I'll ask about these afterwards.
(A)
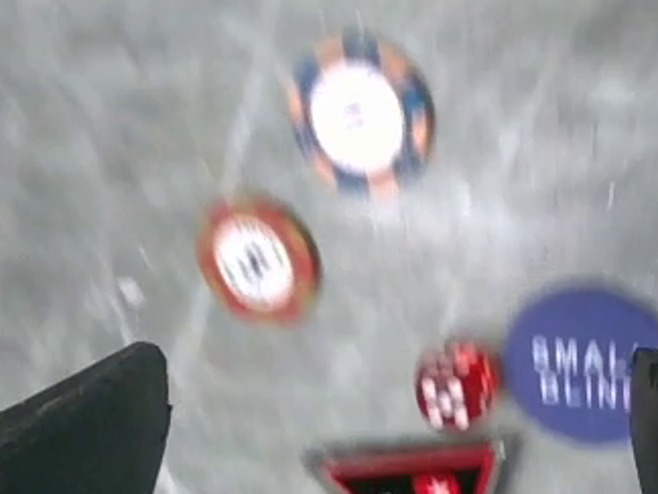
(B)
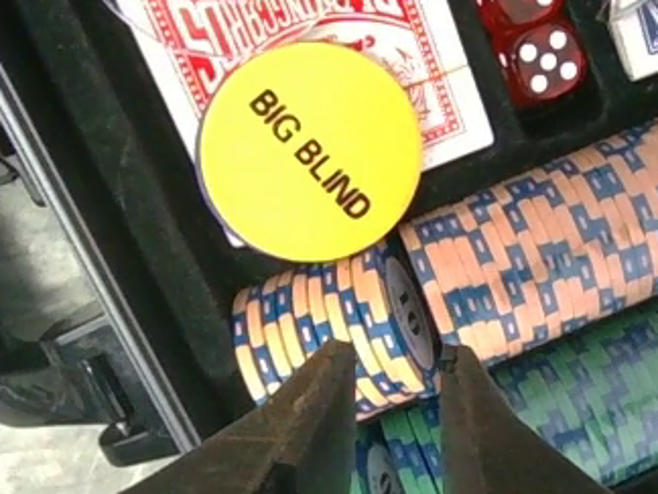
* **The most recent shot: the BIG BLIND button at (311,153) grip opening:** 48 mm
